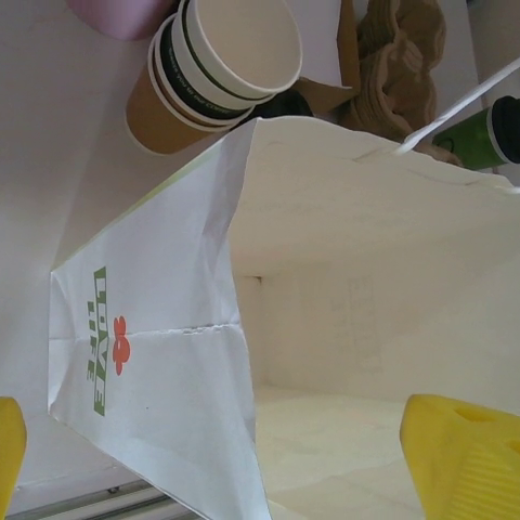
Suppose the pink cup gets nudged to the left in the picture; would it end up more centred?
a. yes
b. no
b.
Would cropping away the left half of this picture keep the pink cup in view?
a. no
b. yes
a.
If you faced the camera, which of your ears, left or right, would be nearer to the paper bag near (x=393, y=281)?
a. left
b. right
a.
